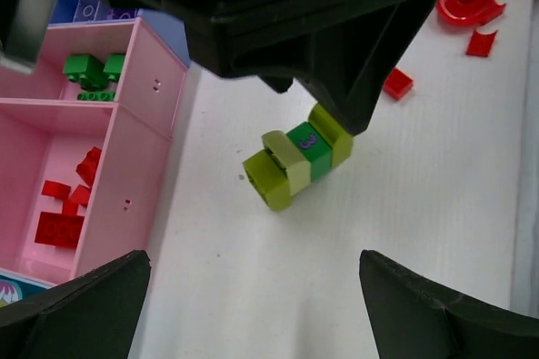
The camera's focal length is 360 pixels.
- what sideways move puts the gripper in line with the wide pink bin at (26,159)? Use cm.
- left by 24.7 centimetres
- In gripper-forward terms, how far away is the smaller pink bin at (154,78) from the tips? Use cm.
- approx. 21.2 centimetres
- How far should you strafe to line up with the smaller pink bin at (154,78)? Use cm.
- left by 9.2 centimetres
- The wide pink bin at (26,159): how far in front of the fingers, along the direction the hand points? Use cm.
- approx. 20.5 centimetres
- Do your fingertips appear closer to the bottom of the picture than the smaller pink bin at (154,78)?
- yes
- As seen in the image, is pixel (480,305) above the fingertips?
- no
